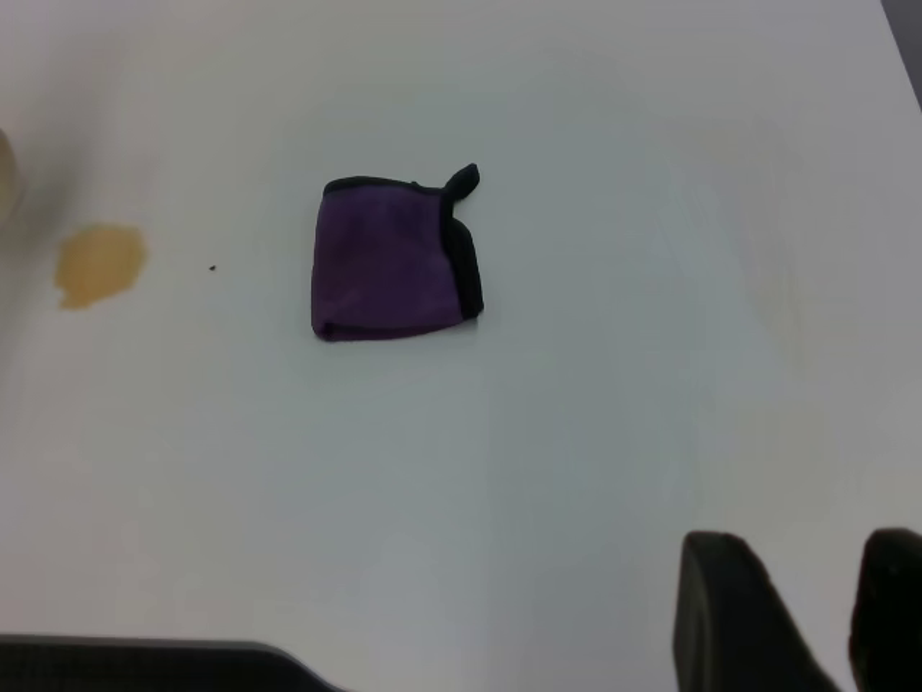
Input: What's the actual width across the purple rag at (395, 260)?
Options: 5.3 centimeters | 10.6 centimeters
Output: 10.6 centimeters
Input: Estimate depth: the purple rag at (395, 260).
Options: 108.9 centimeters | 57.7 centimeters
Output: 57.7 centimeters
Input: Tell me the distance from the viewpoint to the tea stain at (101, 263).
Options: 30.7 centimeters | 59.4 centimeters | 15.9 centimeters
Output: 59.4 centimeters
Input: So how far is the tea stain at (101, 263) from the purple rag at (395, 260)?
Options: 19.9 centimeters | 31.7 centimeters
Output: 19.9 centimeters
